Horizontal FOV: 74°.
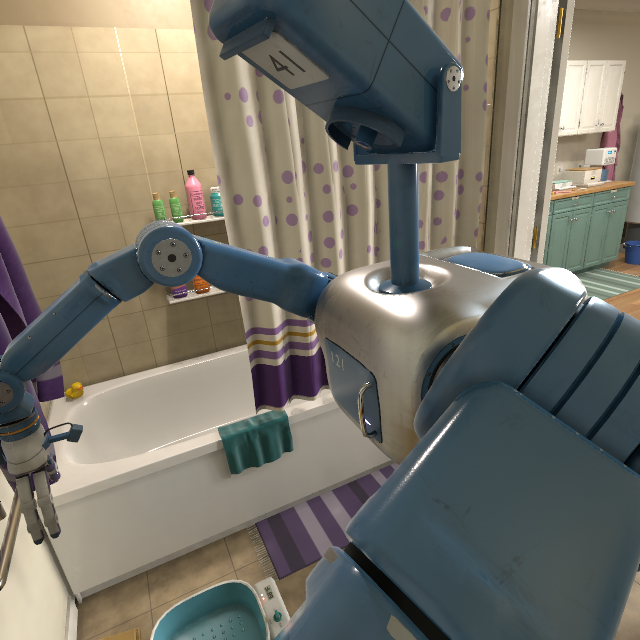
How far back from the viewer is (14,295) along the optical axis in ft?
4.283

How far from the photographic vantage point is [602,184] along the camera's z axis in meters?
4.193

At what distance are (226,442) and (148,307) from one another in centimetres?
83.8

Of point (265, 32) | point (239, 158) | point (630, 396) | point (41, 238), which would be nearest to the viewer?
point (630, 396)

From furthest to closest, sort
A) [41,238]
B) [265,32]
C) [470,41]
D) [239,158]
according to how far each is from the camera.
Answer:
1. [41,238]
2. [470,41]
3. [239,158]
4. [265,32]

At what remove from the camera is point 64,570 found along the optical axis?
147.4cm

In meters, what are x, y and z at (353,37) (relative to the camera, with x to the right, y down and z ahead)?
(0.032, -0.273, 0.413)

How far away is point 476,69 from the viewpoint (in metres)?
1.562

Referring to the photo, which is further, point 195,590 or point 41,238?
point 41,238

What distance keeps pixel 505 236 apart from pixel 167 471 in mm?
1572

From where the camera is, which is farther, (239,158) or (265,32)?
(239,158)

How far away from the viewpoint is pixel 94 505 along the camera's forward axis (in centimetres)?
144.7

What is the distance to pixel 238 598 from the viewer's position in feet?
4.802

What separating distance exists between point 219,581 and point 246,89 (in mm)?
1689

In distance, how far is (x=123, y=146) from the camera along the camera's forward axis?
1.791 m

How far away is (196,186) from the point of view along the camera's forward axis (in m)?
1.872

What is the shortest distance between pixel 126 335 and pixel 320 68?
1.881 meters

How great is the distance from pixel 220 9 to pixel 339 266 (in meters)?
1.157

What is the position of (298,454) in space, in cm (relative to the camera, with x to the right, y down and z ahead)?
(-8.9, 55.7, 176.9)

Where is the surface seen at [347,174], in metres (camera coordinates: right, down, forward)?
(0.096, -0.507, 1.489)

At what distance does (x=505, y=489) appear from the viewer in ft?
0.405

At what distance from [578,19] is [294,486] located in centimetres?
486.4

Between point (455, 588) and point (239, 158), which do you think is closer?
point (455, 588)
